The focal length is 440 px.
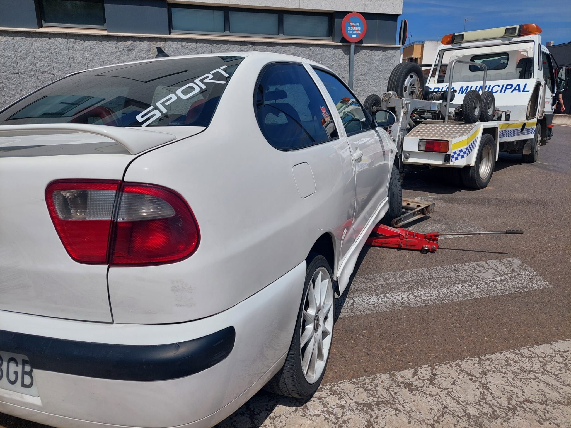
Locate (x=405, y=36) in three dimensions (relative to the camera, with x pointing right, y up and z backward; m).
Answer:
(2.84, 4.20, -10.42)

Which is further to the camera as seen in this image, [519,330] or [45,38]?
[45,38]

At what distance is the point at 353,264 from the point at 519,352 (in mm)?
1137

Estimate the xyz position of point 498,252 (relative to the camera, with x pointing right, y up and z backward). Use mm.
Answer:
(2138, -382, -4418)

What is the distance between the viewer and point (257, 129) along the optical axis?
1.87 metres

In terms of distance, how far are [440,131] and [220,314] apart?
607 cm

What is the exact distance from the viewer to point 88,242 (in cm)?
143

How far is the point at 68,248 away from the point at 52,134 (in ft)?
1.83

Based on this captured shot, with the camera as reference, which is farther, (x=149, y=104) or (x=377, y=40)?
(x=377, y=40)

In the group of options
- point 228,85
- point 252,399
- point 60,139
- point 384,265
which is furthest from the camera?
point 384,265

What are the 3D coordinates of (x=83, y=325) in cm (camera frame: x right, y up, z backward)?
(-67, -37, -146)

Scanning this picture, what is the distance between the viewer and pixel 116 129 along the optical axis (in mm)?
1479

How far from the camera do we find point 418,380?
245 cm

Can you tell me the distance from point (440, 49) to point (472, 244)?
6.86 m

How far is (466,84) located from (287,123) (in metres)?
7.94

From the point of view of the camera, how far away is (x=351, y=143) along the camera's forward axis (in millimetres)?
2918

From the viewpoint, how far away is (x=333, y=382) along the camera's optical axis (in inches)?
96.4

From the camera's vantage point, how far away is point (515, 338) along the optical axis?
2857 mm

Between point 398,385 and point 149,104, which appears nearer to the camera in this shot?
point 149,104

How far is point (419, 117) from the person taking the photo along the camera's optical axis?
778 cm

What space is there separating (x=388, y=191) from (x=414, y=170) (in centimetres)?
330

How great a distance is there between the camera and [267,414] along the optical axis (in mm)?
2215

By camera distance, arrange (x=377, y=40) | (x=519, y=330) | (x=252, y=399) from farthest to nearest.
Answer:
(x=377, y=40) > (x=519, y=330) > (x=252, y=399)
